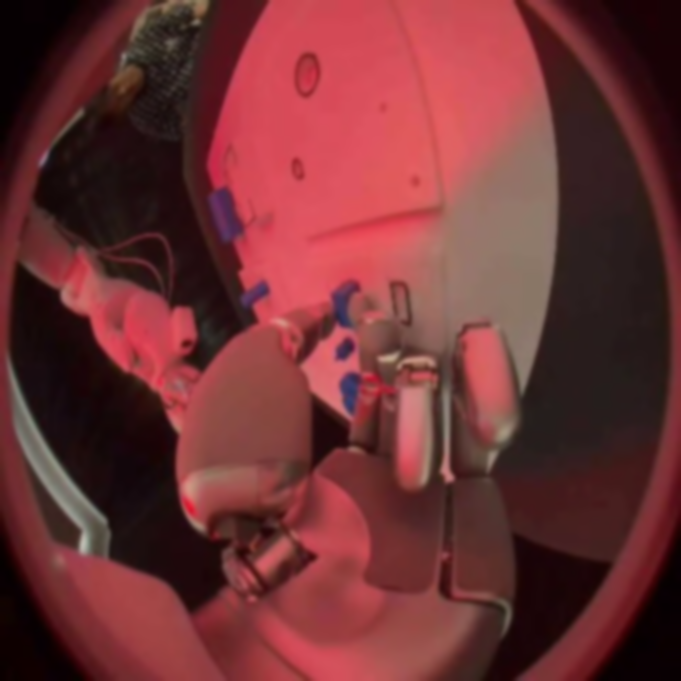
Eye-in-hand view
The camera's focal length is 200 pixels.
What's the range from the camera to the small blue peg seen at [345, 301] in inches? 4.9 inches
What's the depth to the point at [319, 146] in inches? 3.6 inches
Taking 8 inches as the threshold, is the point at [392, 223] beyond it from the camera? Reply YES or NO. NO
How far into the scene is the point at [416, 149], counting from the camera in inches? 2.5 inches
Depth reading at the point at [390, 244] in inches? 4.0 inches
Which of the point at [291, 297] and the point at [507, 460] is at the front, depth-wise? the point at [507, 460]
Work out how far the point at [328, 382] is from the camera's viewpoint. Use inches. 11.1 inches
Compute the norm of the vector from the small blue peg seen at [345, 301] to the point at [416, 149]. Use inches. 3.2 inches
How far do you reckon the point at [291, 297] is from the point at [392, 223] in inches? 5.9 inches
